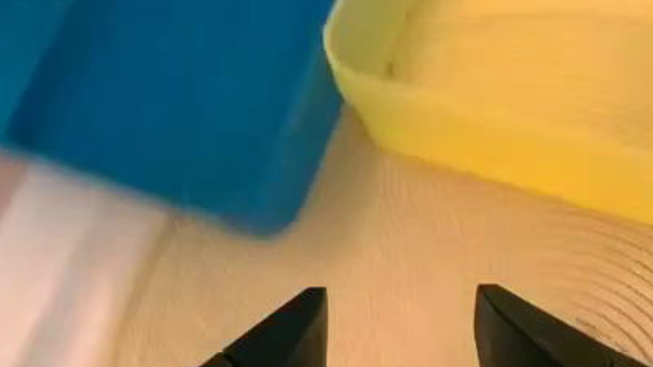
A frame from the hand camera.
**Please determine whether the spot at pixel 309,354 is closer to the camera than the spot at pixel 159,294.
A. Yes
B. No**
A. Yes

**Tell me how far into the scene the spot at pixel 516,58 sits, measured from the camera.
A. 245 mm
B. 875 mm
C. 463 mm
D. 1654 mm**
A. 245 mm

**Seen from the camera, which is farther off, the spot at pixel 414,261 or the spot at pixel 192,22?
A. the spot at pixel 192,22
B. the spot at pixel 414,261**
A. the spot at pixel 192,22

